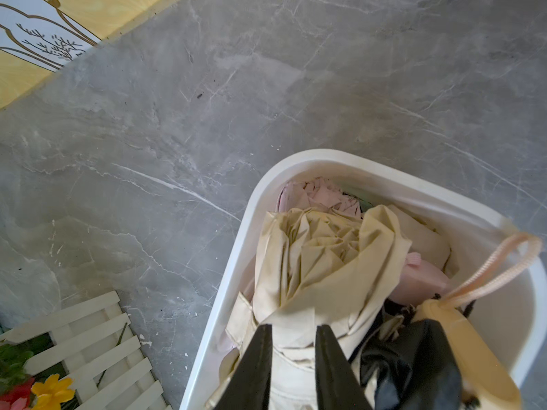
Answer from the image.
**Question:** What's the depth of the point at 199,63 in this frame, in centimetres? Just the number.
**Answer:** 33.0

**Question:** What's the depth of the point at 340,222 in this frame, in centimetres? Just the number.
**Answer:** 13.5

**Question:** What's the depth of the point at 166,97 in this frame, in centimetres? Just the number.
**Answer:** 35.1

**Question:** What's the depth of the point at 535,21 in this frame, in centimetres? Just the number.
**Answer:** 19.9

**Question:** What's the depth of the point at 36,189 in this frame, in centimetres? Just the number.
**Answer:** 45.5

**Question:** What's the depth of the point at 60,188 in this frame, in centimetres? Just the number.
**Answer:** 43.2

